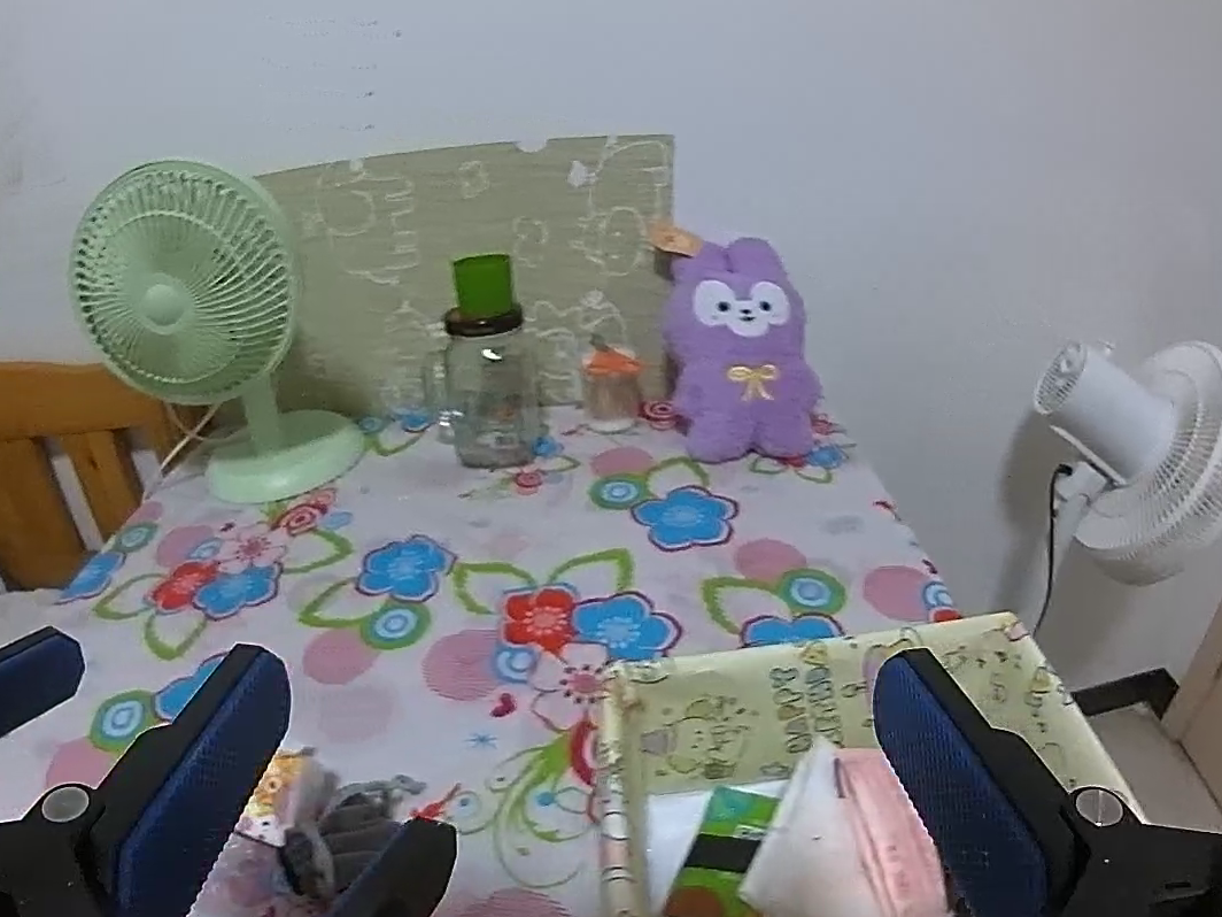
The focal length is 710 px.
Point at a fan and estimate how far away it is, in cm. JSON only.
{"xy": [180, 257], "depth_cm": 47.2}
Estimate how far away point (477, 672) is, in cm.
41.6
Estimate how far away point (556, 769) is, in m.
0.35
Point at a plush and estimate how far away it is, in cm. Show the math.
Pixel: (748, 387)
Edge pixels: (675, 359), (803, 343)
Apparent size = √((803 - 675)² + (359 - 343)²) = 129 px
Actual size ≈ 12.2 cm
Depth = focal length · actual size / apparent size = 710 · 12.2 / 129 = 67.1 cm
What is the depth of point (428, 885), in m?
0.10
